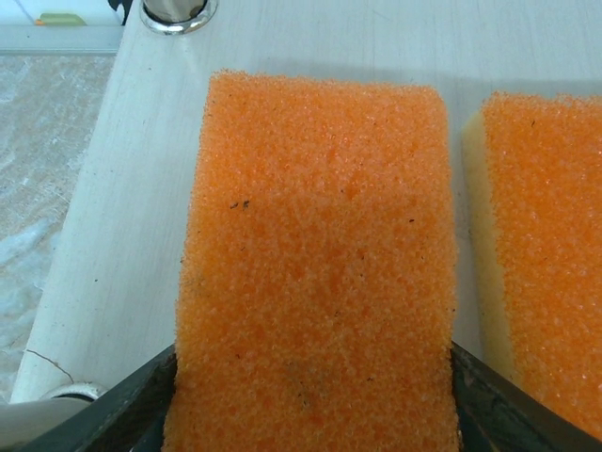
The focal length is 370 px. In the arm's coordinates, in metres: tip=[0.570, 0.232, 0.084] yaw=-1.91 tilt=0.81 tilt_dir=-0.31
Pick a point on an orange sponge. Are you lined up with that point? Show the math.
Orange sponge: pixel (315, 235)
Where the gripper would land if it went straight down: (312, 361)
Offset right in the picture ≈ 0.002 m
Offset up in the picture ≈ 0.028 m
Picture right, in the arm's axes = (cos(yaw), sin(yaw)) = (cos(-1.91), sin(-1.91)) = (-0.333, -0.943)
Picture up, in the arm's axes = (-sin(yaw), cos(yaw)) = (0.943, -0.333)
Move = offset right * picture right + offset up * picture up = 0.002 * (-0.333, -0.943) + 0.028 * (0.943, -0.333) = (0.026, -0.011) m
Target = tip + move = (0.570, 0.232) + (0.026, -0.011) = (0.596, 0.221) m
Distance to move = sqrt(0.026^2 + (-0.011)^2) = 0.028 m
Lined up (within 0.02 m)? 0.028 >= 0.02, so no
